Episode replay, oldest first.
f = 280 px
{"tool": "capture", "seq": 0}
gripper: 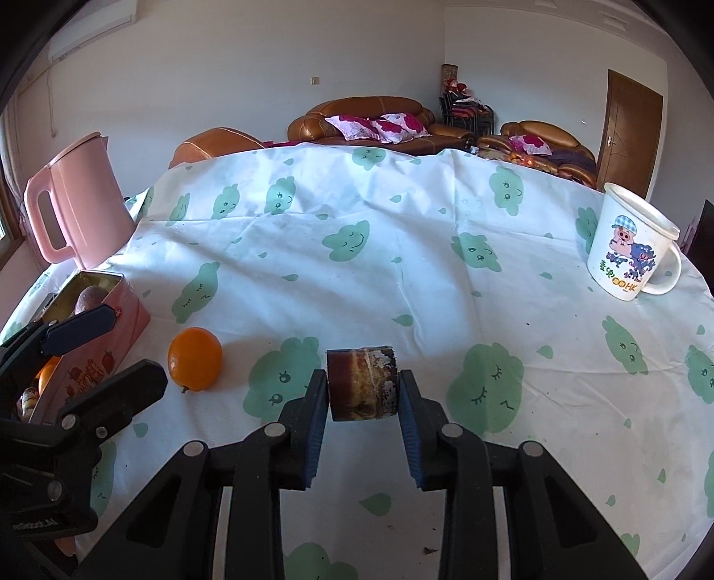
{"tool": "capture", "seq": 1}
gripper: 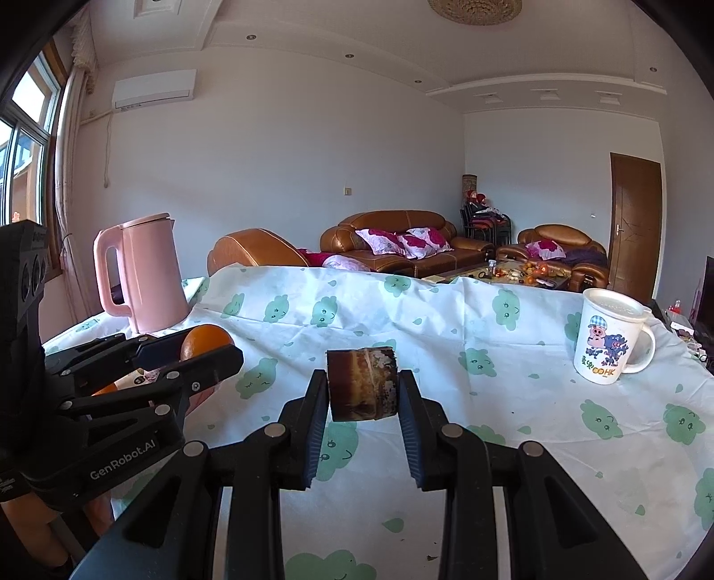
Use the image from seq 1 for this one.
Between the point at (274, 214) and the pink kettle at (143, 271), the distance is 2.302 metres.
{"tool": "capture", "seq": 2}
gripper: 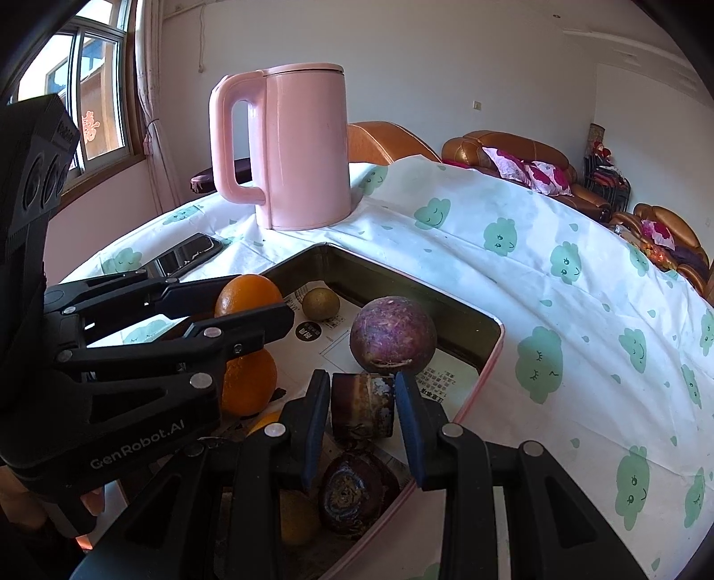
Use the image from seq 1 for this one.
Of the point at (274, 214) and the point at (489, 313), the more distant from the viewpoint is the point at (274, 214).
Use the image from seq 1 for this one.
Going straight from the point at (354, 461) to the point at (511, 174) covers 4.665 metres.
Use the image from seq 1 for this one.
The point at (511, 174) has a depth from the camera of 3.503 metres.
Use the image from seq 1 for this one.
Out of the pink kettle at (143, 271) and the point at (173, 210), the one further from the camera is the point at (173, 210).
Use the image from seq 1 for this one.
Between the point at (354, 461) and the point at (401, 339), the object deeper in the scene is the point at (401, 339).
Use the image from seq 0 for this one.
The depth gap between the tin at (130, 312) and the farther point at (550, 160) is 2.015 metres.
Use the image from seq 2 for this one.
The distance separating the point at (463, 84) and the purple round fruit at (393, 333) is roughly 2.927 metres.
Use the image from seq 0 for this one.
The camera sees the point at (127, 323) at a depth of 0.167 metres.
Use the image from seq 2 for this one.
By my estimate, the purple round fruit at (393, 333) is 0.138 metres from the camera.
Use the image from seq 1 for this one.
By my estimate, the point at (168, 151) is 1.663 metres from the camera.
